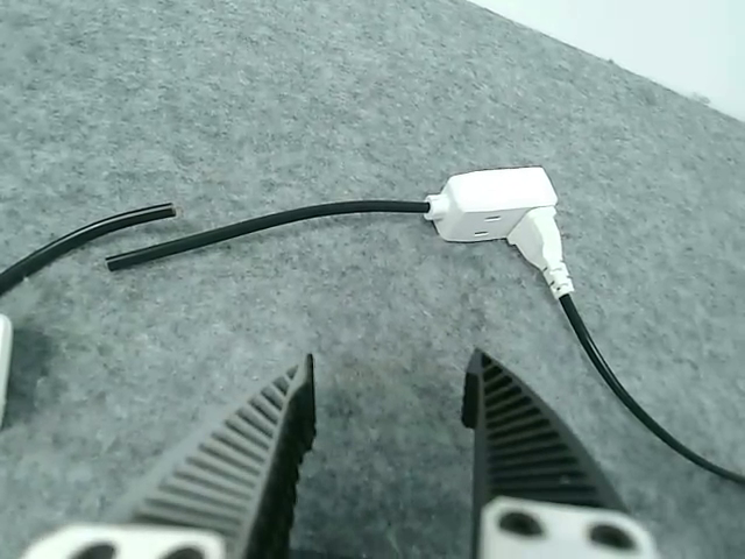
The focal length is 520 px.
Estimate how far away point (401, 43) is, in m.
0.251
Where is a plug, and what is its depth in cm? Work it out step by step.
Pixel: (480, 206)
Endpoints: (430, 211), (555, 197)
Size in pixels = √((555 − 430)² + (211 − 197)²) = 126 px
Real size ≈ 5.0 cm
Depth = focal length × real size / size in pixels = 520 × 5.0 / 126 = 20.6 cm
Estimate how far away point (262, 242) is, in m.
0.182
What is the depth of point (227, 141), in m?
0.197
